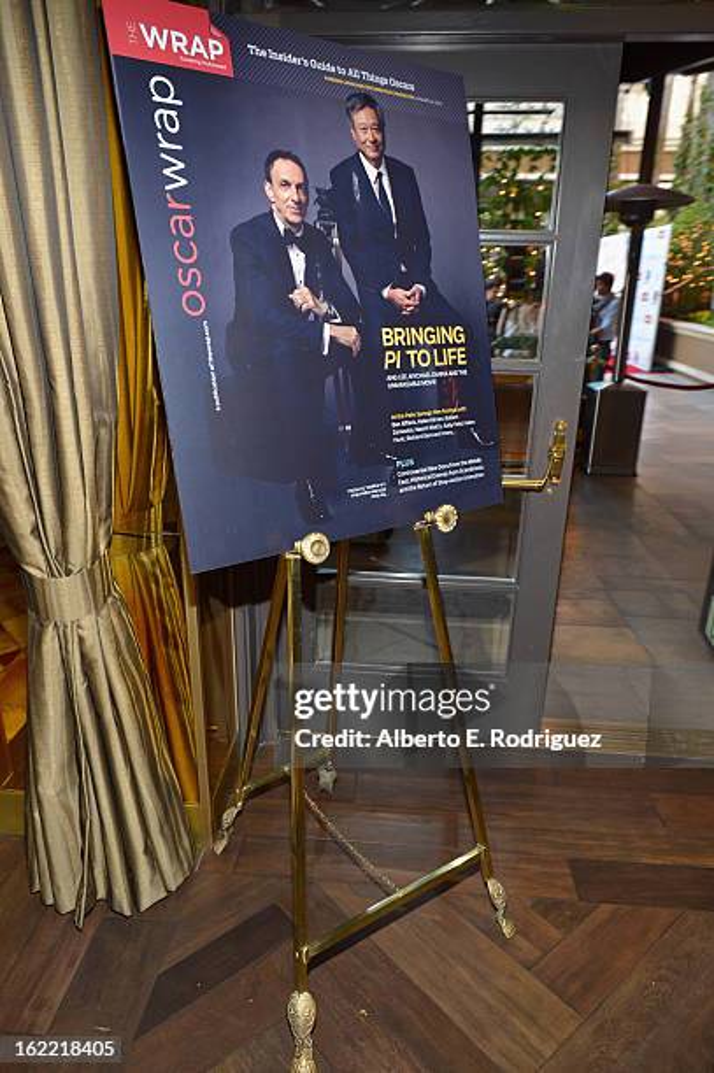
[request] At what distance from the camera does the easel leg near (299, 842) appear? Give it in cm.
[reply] 147.6 centimeters
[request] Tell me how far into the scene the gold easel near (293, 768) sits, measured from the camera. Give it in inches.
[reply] 57.0 inches
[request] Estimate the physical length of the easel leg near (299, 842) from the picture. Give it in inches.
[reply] 31.7 inches
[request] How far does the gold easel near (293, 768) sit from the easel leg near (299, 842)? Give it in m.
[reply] 0.124 meters
